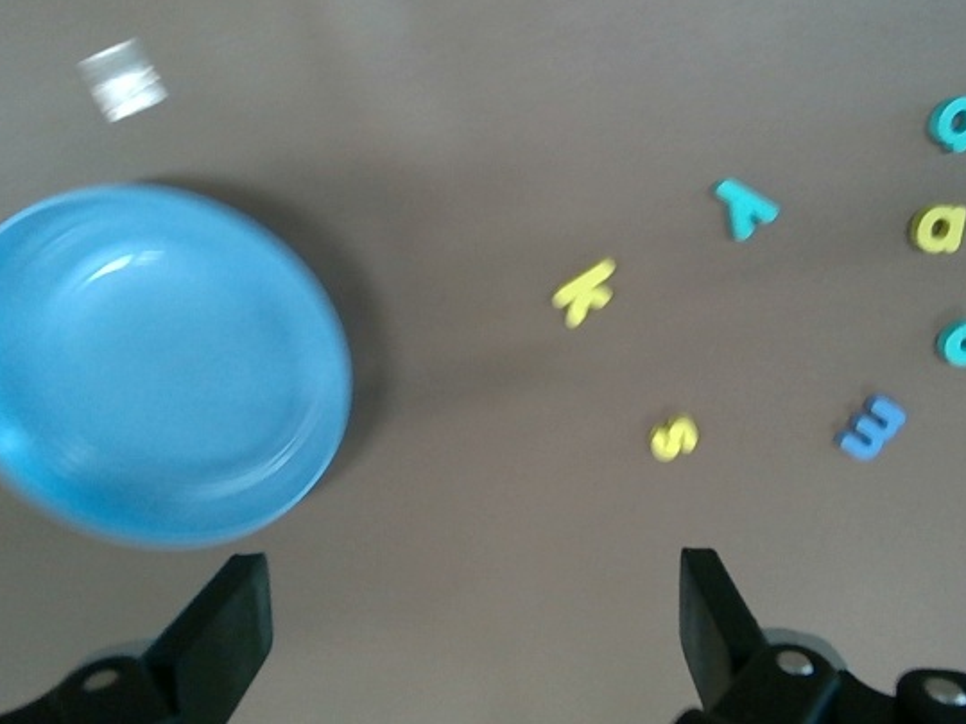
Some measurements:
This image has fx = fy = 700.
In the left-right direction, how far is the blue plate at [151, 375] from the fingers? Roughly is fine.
Left: 19 centimetres.
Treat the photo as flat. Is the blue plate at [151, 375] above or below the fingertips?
Above.
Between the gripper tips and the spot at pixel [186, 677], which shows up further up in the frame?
The gripper tips.
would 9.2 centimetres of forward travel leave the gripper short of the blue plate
Yep.
